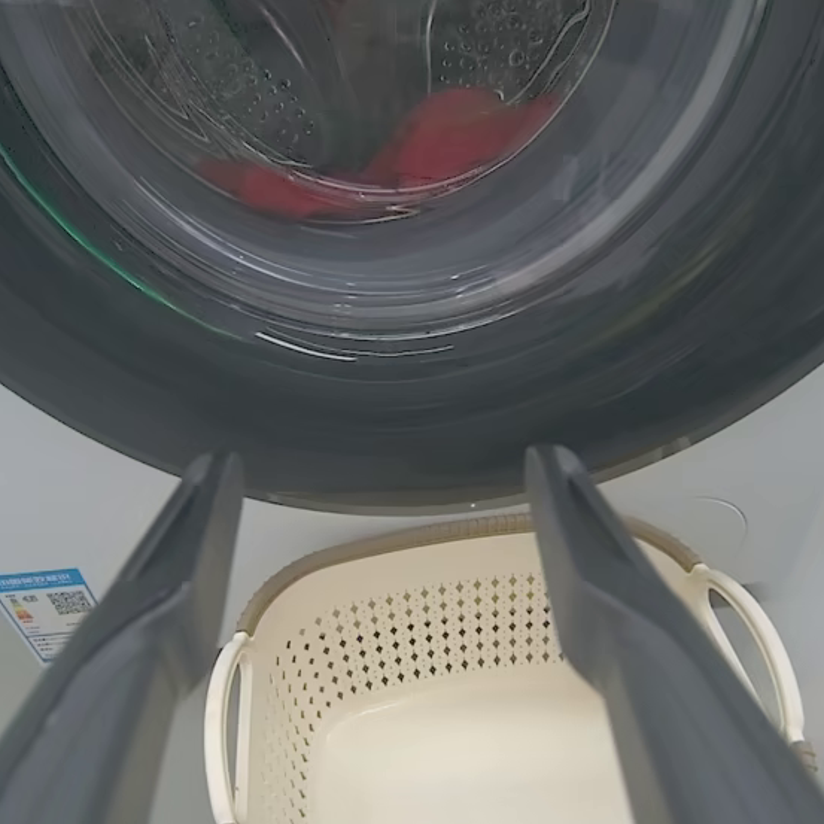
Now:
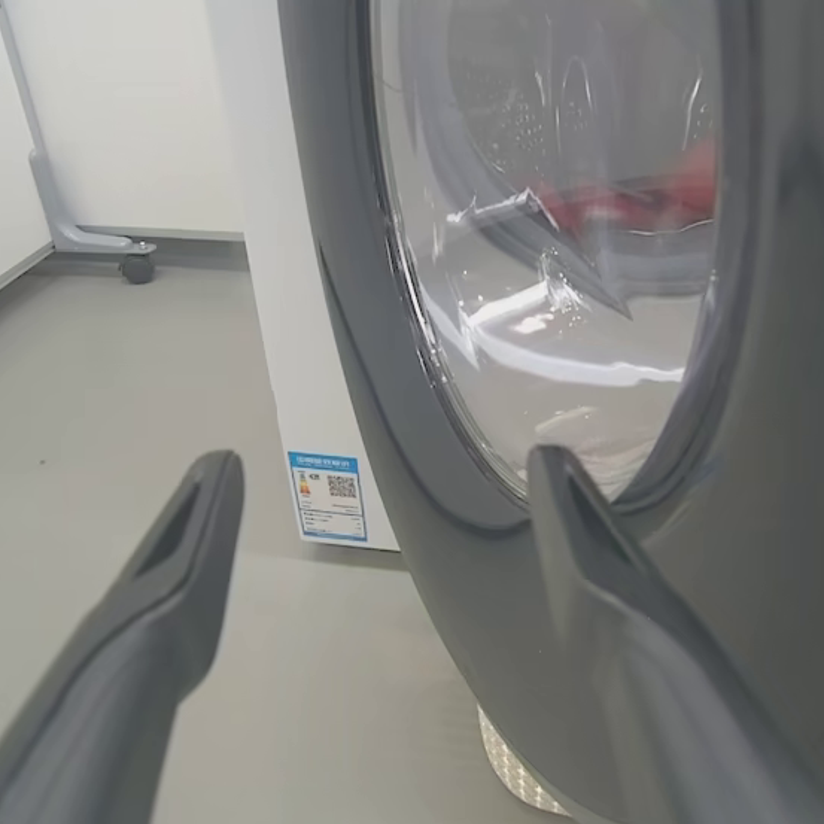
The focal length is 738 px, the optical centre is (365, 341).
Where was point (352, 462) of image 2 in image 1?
[76, 572]
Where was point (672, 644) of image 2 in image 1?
on the gripper
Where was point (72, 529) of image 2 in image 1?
out of view
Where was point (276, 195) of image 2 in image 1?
out of view
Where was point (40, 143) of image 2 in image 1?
out of view
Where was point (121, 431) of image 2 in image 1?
out of view
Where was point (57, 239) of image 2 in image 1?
out of view
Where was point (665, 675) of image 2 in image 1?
on the gripper
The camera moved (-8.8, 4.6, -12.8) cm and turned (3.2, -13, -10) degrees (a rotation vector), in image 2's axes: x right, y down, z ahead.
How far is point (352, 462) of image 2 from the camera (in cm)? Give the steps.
In image 1: (76, 572)
Lens distortion: small
Without the rotation = (76, 572) rotated by (-3.2, 13, 10) degrees = (216, 564)
Parallax in x = 216 − 352 = -136 px
Pixels from centre = 216 − 365 = -149 px
Depth = (focal length × move right − pixels from centre × move ahead) / parallax = (738 × (-8.8) − (-149) × (-12.8)) / (-136) = (-6494.4 − 1907.2) / (-136) = -8401.6 / (-136) = 61.8 cm
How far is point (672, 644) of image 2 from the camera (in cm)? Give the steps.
In image 1: it moves with the camera, so can't triangulate
Estimated depth ≈ 6.9 cm
